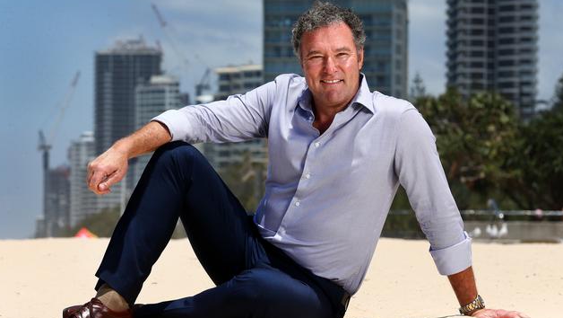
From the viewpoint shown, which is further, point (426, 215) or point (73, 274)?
point (73, 274)

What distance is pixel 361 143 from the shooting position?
12.9 ft

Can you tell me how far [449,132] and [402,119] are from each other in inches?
1498

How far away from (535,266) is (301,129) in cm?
534

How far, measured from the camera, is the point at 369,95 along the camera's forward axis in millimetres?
3993

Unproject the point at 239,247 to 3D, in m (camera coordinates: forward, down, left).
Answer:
(4.02, 0.33, 0.16)

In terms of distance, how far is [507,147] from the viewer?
1562 inches

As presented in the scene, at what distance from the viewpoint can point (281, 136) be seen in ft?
13.3

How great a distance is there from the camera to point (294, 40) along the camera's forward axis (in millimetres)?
4081

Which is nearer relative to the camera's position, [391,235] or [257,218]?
[257,218]

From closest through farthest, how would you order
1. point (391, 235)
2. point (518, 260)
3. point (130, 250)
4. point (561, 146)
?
point (130, 250) → point (518, 260) → point (391, 235) → point (561, 146)

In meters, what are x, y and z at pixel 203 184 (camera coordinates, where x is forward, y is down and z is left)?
(3.89, 0.09, 0.29)

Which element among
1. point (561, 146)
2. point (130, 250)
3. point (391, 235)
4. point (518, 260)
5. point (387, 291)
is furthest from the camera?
point (561, 146)

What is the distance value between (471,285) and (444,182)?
46 cm

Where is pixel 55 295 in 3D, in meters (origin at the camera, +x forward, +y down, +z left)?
(7.11, 0.92, 1.52)

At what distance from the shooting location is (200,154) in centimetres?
384

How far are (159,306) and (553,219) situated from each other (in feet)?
118

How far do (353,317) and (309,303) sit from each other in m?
2.01

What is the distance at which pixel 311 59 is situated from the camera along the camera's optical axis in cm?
398

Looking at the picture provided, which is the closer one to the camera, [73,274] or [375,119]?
[375,119]

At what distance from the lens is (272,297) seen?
3.87 metres

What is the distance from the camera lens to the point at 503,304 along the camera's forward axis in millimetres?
6272

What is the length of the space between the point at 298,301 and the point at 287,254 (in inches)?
7.9
